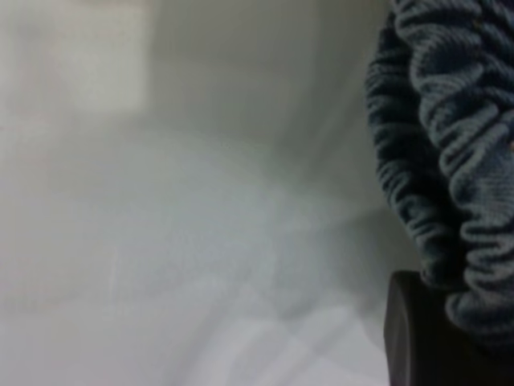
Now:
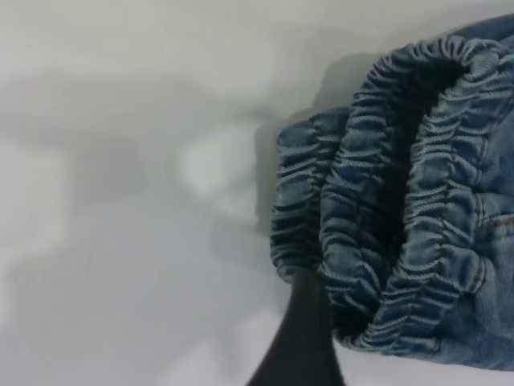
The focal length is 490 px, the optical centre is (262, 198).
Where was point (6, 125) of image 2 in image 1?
out of view
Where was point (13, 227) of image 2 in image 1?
out of view
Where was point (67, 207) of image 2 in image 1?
out of view
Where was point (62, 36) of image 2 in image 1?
out of view
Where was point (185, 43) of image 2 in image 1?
out of view
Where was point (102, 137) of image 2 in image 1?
out of view
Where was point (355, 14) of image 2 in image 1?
out of view
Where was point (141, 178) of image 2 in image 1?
out of view
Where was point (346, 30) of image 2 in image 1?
out of view
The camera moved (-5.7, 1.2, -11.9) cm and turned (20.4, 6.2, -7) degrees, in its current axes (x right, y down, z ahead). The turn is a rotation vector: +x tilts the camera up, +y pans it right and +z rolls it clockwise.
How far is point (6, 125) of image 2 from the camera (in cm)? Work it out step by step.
Match in image 1: out of view, so can't triangulate
Estimated depth ≈ 20.1 cm
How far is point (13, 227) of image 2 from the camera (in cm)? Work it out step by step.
Match in image 1: out of view, so can't triangulate
Estimated depth ≈ 20.6 cm
